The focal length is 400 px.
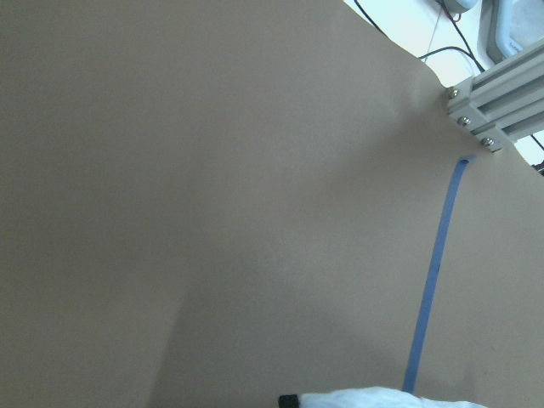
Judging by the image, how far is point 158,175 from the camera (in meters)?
0.224

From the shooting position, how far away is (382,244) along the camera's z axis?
286 mm

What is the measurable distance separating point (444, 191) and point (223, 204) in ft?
0.643

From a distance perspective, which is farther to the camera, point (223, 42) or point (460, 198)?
point (460, 198)

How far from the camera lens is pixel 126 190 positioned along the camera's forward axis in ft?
0.701

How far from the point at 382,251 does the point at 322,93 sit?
4.86 inches

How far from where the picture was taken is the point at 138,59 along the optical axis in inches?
9.27

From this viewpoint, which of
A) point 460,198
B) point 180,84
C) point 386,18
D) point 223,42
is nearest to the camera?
point 180,84

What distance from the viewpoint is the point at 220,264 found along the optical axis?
0.745ft

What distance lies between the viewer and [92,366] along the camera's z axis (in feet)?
0.612

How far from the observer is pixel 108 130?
0.712 feet

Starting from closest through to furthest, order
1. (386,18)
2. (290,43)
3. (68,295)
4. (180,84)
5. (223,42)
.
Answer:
1. (68,295)
2. (180,84)
3. (223,42)
4. (290,43)
5. (386,18)

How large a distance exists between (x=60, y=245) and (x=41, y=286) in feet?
0.069

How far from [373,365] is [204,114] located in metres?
0.193

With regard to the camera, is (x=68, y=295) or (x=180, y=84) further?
(x=180, y=84)

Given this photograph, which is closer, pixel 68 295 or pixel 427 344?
pixel 68 295

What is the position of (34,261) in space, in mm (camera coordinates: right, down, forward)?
(-113, 26, 187)

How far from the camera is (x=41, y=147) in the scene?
7.87 inches

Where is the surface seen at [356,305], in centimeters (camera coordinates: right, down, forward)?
(5.6, 6.6, 26.2)

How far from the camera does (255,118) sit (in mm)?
262

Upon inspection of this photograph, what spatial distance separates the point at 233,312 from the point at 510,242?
26.9cm

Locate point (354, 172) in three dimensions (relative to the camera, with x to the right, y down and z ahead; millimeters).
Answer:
(60, -24, 289)

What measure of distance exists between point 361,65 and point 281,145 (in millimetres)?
112
